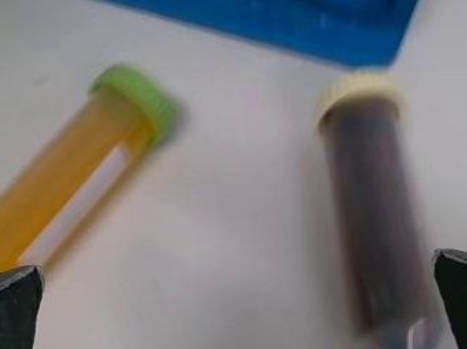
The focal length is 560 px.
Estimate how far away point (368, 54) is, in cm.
25.5
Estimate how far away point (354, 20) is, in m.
0.252
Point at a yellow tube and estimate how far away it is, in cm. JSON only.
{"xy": [57, 183], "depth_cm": 20.5}
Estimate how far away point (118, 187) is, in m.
0.227
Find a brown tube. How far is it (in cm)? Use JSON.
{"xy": [374, 220], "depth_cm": 18.9}
